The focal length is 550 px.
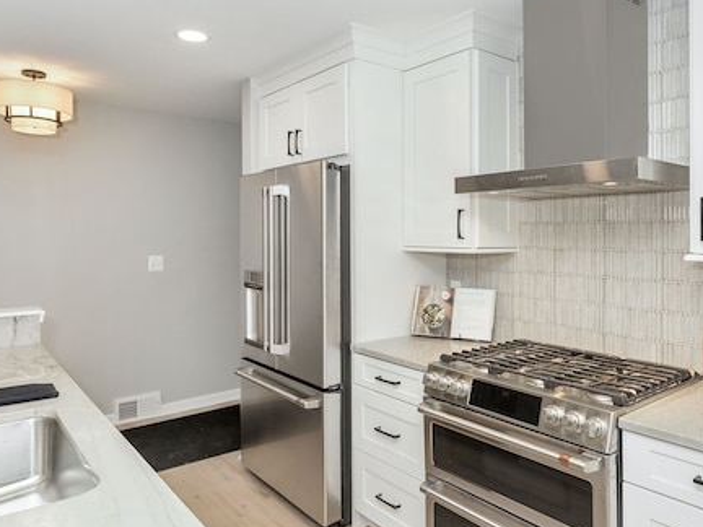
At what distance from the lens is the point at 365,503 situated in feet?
8.42

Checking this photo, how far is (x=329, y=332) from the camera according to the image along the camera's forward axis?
2547 mm

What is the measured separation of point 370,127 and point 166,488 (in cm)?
191

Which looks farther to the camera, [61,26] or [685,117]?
[61,26]

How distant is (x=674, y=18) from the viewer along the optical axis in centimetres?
200

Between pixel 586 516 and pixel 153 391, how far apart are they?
349 cm

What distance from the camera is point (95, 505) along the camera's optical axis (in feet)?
3.58

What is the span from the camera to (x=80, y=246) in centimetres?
396

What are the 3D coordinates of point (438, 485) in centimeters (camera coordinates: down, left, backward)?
(84, -33, -210)

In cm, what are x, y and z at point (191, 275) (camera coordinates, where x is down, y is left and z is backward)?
(10, 128, -446)

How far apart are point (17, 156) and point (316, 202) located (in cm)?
239

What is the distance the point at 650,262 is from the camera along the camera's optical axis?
212 cm

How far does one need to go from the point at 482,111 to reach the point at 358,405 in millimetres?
1456

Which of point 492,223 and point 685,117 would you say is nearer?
point 685,117

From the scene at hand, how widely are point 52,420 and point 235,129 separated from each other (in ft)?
11.0

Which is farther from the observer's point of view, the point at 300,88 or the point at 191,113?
the point at 191,113

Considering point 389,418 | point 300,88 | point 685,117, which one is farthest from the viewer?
point 300,88

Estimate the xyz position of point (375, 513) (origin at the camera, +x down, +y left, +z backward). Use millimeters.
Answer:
(1126, -109, -2513)

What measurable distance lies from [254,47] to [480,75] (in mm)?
1157

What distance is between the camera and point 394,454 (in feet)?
7.85

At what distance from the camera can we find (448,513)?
2.06 meters

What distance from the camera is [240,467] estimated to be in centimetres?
333

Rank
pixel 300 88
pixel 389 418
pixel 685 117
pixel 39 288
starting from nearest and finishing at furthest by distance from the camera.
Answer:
pixel 685 117 → pixel 389 418 → pixel 300 88 → pixel 39 288
